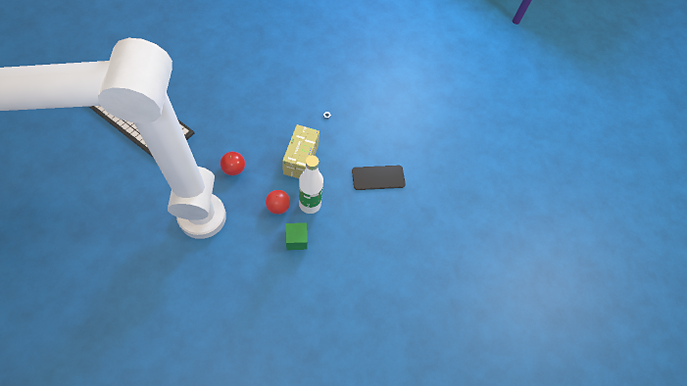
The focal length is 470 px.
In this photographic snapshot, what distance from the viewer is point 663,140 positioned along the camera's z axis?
1.509m

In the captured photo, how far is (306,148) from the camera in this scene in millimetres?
1290

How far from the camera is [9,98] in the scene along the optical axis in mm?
766

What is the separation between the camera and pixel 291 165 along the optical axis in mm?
1275

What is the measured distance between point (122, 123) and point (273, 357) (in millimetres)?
774

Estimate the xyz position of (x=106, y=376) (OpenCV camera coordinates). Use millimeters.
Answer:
(-529, 409, 1067)

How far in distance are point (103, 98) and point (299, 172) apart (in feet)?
2.061

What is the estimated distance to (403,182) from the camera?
1346mm

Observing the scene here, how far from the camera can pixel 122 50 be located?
0.742m

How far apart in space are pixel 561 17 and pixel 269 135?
118.3 centimetres

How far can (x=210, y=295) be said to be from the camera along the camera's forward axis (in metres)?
1.167

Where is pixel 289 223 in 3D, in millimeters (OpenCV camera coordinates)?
(-138, 79, 1211)

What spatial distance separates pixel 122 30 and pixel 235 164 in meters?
0.650

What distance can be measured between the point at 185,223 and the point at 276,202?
0.769ft

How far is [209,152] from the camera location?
134.6 cm

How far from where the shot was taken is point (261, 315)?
3.787 feet

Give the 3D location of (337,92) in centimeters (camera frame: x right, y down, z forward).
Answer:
(-1.9, -31.5, 148.1)
